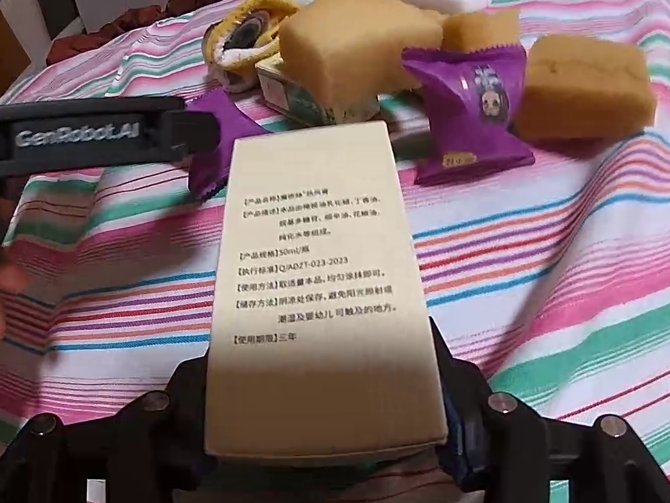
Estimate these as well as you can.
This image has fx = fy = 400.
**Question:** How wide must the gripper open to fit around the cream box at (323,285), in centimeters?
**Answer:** 4.8 cm

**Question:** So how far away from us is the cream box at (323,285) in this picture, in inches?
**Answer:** 3.5 in

